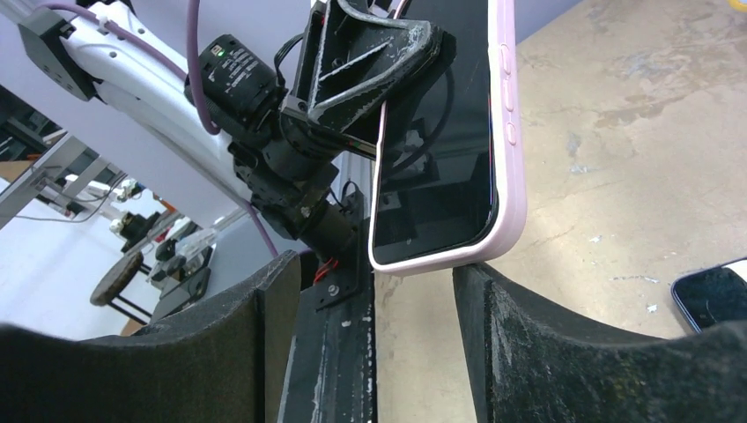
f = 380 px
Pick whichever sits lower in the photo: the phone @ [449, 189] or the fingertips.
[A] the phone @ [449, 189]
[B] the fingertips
B
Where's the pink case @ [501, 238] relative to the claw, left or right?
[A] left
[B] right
B
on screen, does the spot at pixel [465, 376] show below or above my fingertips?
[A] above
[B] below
B
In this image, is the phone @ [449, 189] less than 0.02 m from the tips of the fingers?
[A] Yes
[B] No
B
